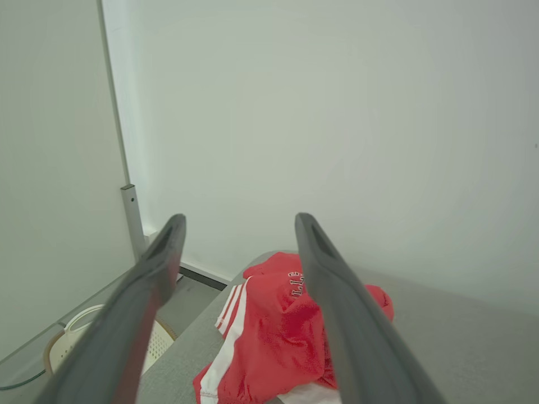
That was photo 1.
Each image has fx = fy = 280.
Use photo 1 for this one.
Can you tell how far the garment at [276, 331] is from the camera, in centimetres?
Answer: 32.2 cm
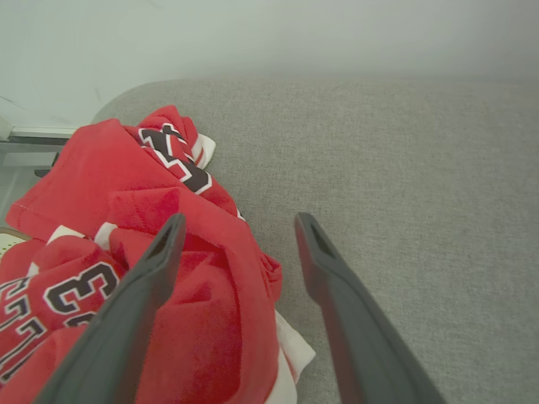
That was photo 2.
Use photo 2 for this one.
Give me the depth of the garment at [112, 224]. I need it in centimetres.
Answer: 16.9 cm
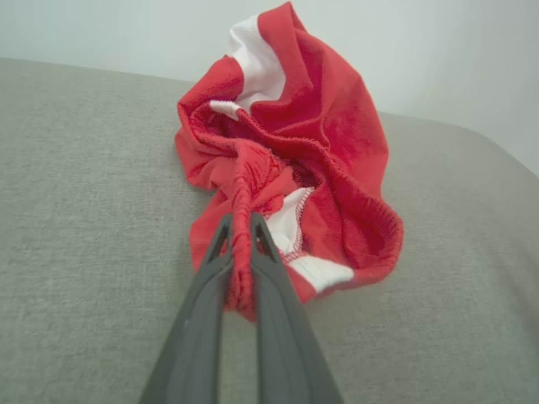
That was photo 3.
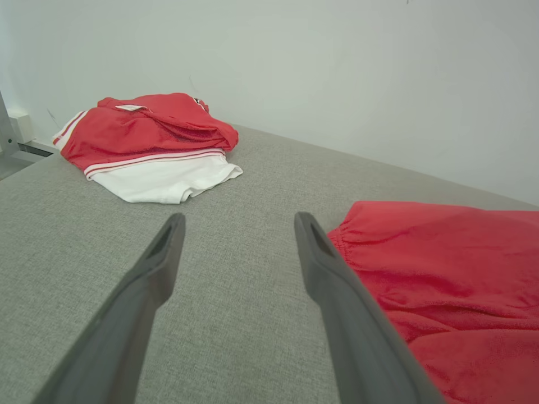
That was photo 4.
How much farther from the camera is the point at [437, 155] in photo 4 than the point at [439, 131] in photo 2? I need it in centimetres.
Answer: 37.4 cm
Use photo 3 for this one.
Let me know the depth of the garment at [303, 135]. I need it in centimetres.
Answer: 17.5 cm
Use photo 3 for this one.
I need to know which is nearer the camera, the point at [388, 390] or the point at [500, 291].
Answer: the point at [388, 390]
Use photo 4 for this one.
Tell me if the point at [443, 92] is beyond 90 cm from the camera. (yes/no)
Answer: no
